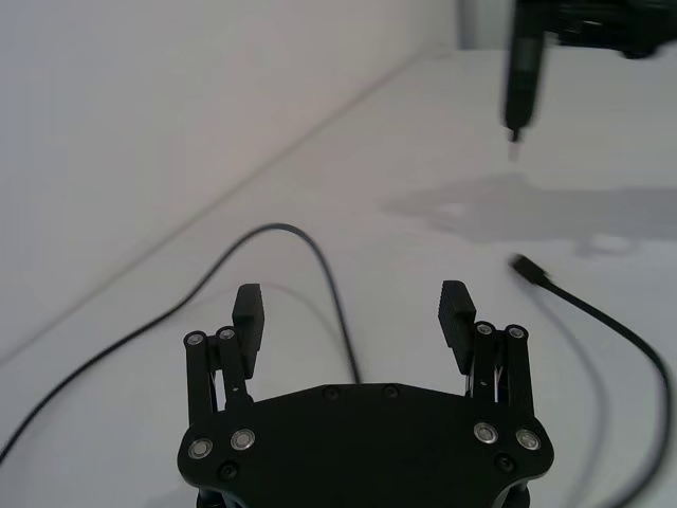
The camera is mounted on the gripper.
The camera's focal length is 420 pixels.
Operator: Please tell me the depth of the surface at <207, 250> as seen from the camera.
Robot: 42.9cm.
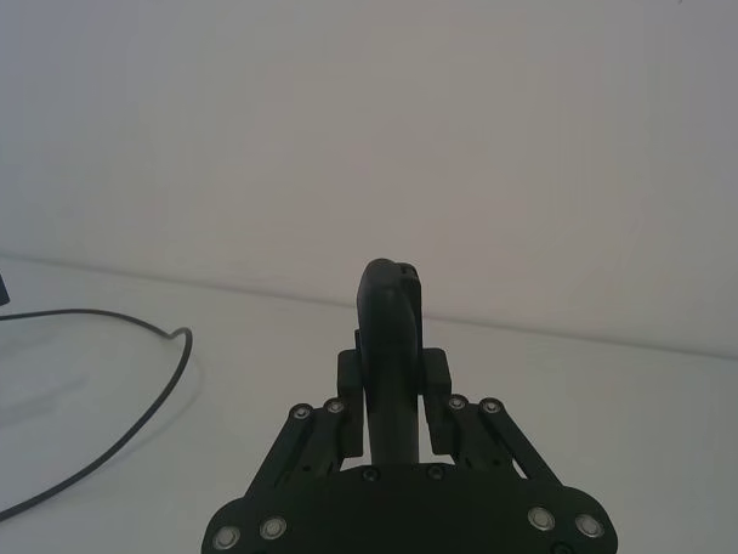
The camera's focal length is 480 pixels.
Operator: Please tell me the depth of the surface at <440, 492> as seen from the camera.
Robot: 10.7cm.
